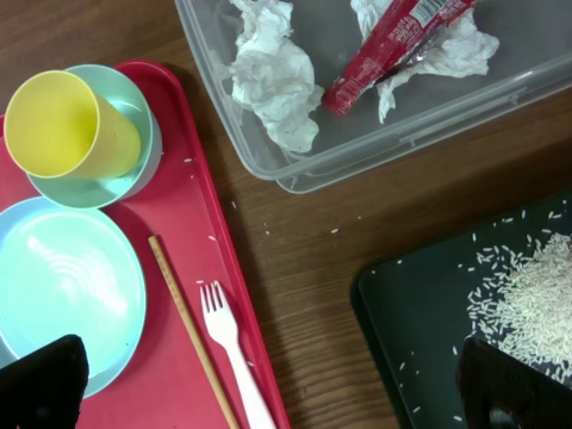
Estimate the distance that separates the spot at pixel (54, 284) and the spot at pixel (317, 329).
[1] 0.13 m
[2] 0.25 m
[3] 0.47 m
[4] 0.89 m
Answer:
2
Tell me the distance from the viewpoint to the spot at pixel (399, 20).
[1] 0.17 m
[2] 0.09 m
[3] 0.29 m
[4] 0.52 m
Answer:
3
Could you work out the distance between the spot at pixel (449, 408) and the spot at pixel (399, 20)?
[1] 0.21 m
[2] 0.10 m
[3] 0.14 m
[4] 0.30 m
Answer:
4
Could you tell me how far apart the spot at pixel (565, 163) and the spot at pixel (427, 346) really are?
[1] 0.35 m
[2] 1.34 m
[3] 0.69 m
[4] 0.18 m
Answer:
4
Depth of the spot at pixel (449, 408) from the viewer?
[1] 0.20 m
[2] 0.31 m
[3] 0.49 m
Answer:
2
